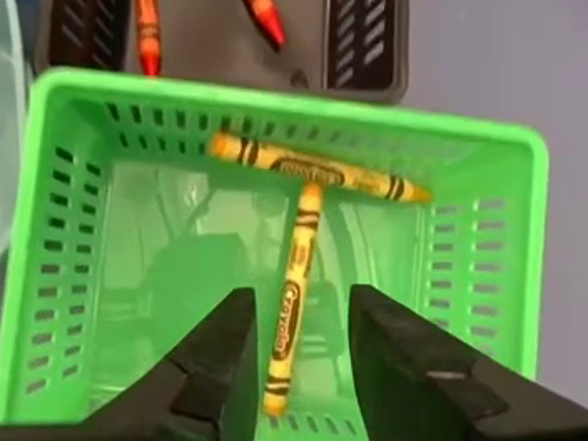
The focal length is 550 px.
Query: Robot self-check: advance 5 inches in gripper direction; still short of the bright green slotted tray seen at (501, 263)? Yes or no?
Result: No
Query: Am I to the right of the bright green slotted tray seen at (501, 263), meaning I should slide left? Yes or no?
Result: No
